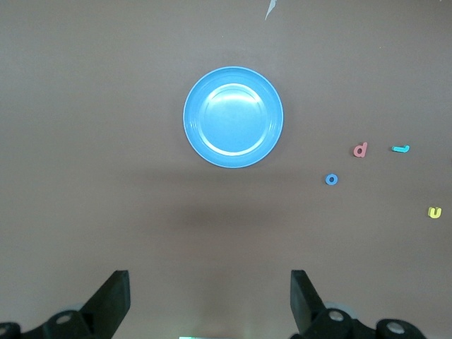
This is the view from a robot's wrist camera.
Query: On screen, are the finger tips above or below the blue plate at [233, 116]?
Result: below
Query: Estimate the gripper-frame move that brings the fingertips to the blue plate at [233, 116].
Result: right 2.0 cm, up 14.1 cm, forward 40.9 cm
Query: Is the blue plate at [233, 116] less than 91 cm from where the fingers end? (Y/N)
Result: Y
